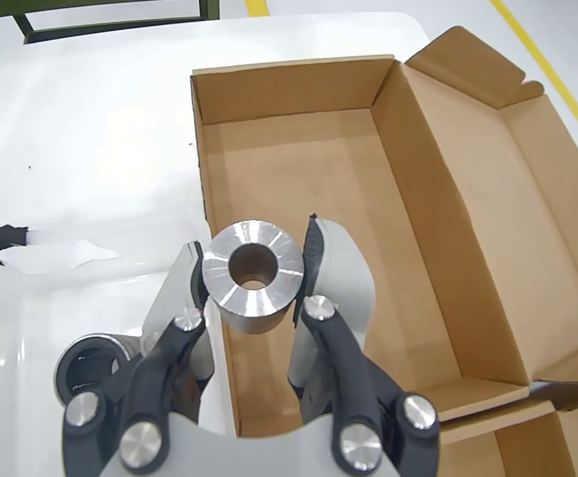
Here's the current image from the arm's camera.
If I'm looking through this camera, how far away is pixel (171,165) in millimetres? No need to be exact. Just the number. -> 304
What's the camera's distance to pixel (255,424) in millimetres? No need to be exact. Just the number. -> 226
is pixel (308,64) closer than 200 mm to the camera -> No
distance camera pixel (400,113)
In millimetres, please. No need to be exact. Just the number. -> 303
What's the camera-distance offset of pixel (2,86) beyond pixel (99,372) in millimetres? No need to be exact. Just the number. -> 121
